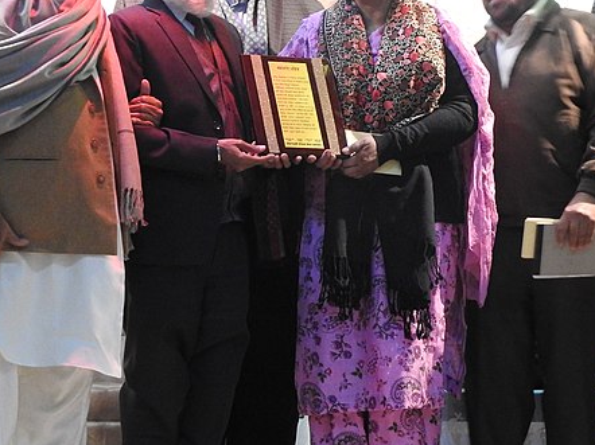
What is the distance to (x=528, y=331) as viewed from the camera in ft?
13.7

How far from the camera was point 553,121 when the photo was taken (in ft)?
13.8

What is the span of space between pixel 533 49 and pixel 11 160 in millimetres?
1606

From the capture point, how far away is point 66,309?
12.1ft

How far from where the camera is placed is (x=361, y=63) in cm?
407

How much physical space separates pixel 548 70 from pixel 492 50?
0.71 ft

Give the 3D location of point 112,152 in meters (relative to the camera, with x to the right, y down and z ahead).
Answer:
(-0.49, -0.19, 3.76)

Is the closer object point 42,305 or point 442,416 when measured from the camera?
point 42,305

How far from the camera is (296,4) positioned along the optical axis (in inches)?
188

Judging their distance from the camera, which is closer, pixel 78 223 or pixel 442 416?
pixel 78 223

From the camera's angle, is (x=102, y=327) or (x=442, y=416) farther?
(x=442, y=416)

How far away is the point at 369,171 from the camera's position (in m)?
3.96

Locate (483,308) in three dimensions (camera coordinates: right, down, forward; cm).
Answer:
(55, 25, 418)

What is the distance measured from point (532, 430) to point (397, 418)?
0.86 metres

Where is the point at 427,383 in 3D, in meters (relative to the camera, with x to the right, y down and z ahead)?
(0.37, 0.45, 4.01)

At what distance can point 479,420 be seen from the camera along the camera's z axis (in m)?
4.19

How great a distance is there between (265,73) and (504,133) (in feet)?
2.57

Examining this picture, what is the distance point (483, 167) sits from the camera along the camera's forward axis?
410cm

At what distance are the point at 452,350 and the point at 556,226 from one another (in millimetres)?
507

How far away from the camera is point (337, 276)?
399 centimetres

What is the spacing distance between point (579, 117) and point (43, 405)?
5.78 ft
